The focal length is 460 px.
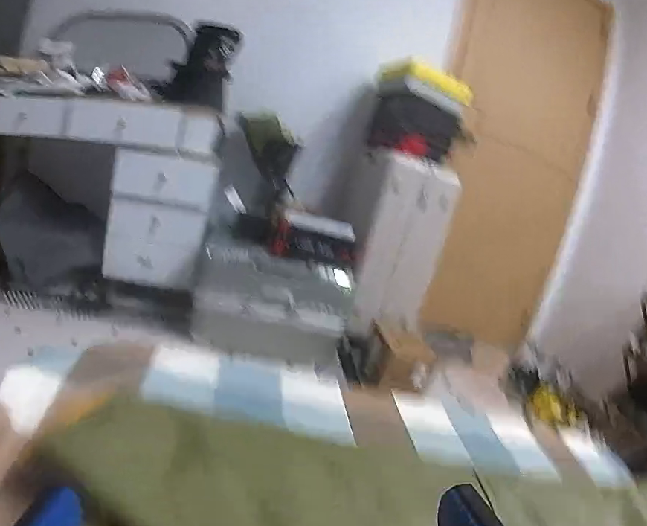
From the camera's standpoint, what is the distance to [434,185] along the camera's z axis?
4.977 ft

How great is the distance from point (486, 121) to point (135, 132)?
1.501m

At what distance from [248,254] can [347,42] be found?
3.592 ft

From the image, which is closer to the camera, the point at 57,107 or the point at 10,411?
the point at 10,411

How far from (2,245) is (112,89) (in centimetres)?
69.8

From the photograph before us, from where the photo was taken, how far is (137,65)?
1.669 metres

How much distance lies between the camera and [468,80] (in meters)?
1.928

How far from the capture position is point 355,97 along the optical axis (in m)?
1.877

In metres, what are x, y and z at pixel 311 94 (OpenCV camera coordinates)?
(-0.029, -0.706, 1.844)

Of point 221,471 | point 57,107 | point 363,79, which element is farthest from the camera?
point 363,79

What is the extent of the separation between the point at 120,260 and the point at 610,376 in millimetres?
2045

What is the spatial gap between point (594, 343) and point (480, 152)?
1019 millimetres

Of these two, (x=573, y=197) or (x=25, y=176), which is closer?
(x=25, y=176)

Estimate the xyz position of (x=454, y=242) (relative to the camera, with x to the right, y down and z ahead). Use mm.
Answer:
(614, -114, 2127)

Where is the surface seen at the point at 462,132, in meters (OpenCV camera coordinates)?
(0.636, -0.610, 1.994)

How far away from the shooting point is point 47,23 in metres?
1.543

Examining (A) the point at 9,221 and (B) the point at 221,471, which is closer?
(B) the point at 221,471

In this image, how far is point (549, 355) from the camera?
2.180 m

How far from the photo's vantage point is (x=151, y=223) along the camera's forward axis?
1.466m

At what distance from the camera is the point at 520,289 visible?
2.268m

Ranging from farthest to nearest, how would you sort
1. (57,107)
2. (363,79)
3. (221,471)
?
(363,79) > (57,107) > (221,471)

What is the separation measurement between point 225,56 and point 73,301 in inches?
38.73

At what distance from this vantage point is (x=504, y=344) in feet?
7.682
